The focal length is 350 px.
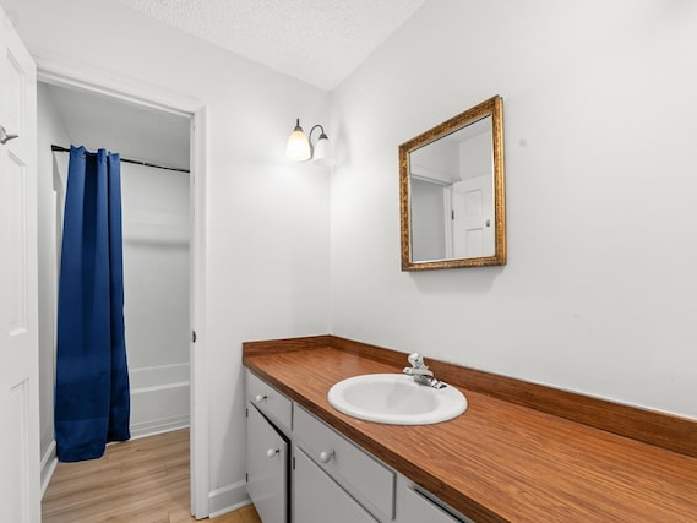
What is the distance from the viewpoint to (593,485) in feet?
2.16

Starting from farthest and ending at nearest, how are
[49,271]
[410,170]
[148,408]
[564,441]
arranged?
[148,408]
[49,271]
[410,170]
[564,441]

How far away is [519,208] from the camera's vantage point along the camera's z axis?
3.77ft

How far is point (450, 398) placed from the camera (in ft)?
3.68

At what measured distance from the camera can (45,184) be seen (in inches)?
86.3

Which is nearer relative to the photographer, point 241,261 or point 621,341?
point 621,341

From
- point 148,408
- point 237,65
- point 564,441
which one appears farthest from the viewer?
point 148,408

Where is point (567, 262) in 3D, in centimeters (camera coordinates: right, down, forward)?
(64, 0, 102)

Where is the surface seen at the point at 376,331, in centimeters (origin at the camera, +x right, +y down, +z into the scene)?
(14, 35, 177)

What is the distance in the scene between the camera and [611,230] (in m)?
0.92

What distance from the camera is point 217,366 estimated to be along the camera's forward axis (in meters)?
1.76

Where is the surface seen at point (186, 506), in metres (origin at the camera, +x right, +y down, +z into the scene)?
(-0.82, 1.24, 1.80)

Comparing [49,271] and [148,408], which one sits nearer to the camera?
[49,271]

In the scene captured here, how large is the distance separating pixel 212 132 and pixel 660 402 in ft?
6.52

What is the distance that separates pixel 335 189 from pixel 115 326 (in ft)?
5.79

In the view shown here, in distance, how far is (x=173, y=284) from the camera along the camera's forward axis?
3157 millimetres

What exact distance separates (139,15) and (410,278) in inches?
67.9

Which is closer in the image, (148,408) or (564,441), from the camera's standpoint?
(564,441)

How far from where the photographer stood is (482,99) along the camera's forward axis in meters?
1.28

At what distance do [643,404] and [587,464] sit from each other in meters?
0.27

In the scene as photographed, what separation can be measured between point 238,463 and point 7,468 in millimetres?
918

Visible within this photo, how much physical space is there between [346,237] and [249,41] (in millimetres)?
1111

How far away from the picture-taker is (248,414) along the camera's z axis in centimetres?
178
